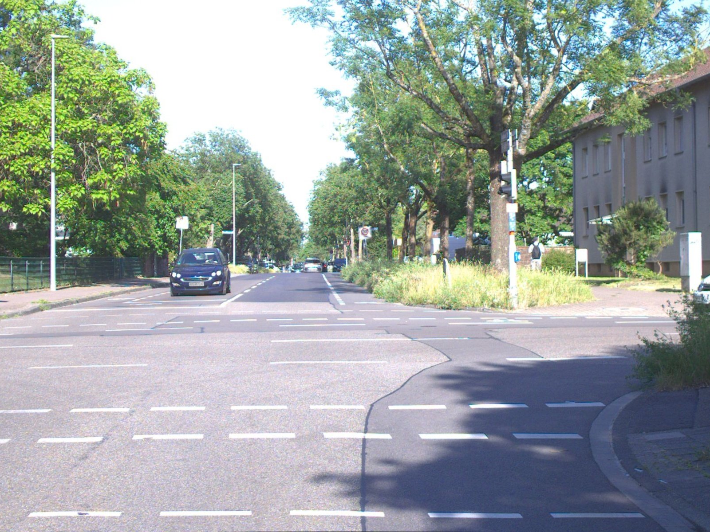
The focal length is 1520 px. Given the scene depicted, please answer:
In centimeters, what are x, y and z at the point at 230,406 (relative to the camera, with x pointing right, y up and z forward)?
(-112, -126, 1365)

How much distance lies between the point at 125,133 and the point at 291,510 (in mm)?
45395

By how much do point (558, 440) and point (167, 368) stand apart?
7.57m

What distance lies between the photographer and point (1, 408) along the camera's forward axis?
13695mm

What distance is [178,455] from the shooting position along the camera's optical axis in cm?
1050

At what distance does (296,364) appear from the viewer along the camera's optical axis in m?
18.6

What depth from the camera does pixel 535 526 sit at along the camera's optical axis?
26.6ft

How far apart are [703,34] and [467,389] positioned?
27.9 meters

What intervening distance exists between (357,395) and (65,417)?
304 cm

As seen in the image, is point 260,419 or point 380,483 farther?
point 260,419

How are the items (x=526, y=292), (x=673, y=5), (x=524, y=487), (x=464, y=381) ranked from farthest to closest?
(x=673, y=5) > (x=526, y=292) > (x=464, y=381) > (x=524, y=487)

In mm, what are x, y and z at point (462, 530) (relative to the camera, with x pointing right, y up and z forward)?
(561, -1375, 7946)

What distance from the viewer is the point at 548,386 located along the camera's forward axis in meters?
15.2

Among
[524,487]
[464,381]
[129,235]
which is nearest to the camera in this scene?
[524,487]

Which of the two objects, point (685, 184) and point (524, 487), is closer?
point (524, 487)

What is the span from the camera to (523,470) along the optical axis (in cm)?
1011

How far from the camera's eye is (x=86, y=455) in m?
10.7

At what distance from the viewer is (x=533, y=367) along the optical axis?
58.3 feet

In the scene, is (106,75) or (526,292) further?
(106,75)

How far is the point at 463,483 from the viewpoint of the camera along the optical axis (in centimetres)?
944

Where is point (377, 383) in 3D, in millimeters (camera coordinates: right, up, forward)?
(230, -1193, 15511)

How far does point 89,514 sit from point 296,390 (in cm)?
687

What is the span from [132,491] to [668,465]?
356 centimetres
